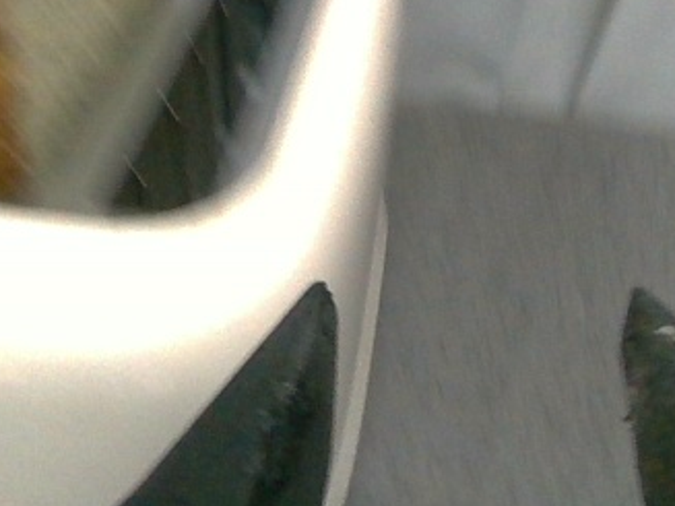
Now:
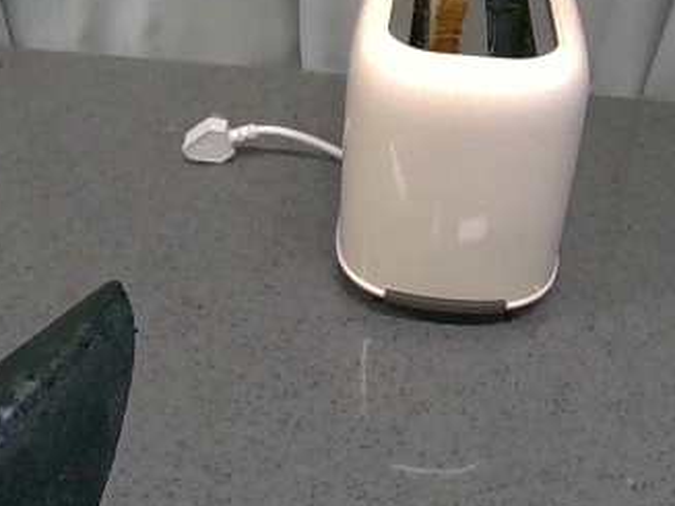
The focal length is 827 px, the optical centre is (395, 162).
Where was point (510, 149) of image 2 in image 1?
[135, 418]
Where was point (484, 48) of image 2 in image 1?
[88, 174]
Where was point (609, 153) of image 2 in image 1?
[502, 223]
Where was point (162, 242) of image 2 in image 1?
out of view
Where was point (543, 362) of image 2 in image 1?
out of view
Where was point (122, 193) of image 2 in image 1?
out of view
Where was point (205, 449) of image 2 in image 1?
out of view
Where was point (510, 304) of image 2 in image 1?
out of view
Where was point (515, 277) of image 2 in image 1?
out of view
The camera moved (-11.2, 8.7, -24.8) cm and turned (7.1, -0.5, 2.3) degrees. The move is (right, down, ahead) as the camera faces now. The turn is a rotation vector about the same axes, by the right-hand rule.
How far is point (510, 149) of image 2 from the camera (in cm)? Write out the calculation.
Same point in image 1: (135, 418)
Lens distortion: small
Without the rotation = (135, 418) rotated by (-7.1, 0.5, -2.3) degrees = (143, 545)
Shift in y = 545 − 149 = 396 px
Pixels from centre = 545 − 162 = 383 px
Depth = (focal length × move down − pixels from centre × move ahead) / shift = (827 × 8.7 − 383 × (-24.8)) / 396 = (7194.9 − (-9498.4)) / 396 = 16693.3 / 396 = 42.2 cm
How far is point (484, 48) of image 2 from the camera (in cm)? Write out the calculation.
Same point in image 1: (88, 174)
Lens distortion: small
Without the rotation = (88, 174) rotated by (-7.1, 0.5, -2.3) degrees = (96, 289)
Shift in x = 96 − 484 = -388 px
Pixels from centre = 96 − 395 = -299 px
Depth = (focal length × move right − pixels from centre × move ahead) / shift = (827 × (-11.2) − (-299) × (-24.8)) / (-388) = (-9262.4 − 7415.2) / (-388) = -16677.6 / (-388) = 43.0 cm
